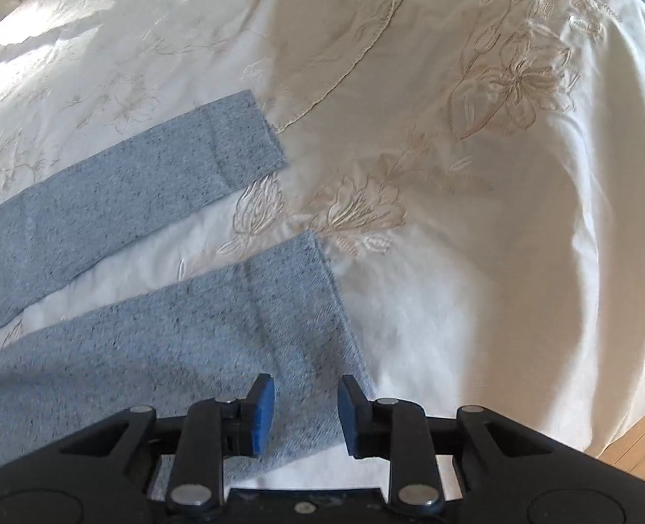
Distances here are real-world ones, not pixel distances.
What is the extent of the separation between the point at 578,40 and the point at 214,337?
0.285 m

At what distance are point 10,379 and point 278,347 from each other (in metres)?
0.228

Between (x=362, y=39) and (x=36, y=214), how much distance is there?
0.373 meters

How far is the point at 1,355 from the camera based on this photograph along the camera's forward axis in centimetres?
24.1

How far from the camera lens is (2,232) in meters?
0.328

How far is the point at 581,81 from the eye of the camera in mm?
163

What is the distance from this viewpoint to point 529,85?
0.179 metres

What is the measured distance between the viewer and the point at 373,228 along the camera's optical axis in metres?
0.244

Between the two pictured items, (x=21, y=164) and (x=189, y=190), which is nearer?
(x=189, y=190)

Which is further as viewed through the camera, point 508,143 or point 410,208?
point 410,208

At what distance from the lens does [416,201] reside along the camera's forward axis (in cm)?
23.7

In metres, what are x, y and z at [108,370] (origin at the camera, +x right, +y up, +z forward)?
(-0.141, -0.069, 0.222)

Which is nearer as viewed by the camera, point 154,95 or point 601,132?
point 601,132

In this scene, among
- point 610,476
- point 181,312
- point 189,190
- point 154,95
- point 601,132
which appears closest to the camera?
point 610,476

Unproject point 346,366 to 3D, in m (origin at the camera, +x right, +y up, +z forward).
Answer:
(0.014, -0.057, 0.210)

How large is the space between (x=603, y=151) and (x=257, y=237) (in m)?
0.235

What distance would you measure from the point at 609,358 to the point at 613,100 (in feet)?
0.491

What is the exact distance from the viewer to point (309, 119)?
0.319 metres

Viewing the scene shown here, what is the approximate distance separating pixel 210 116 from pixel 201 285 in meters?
0.194

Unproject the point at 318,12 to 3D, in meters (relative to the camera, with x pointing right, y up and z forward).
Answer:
(-0.001, 0.281, 0.372)

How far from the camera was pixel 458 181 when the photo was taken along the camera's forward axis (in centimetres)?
22.3

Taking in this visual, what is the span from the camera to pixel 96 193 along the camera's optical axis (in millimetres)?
333

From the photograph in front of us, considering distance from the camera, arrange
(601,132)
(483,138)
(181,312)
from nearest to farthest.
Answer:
1. (601,132)
2. (483,138)
3. (181,312)
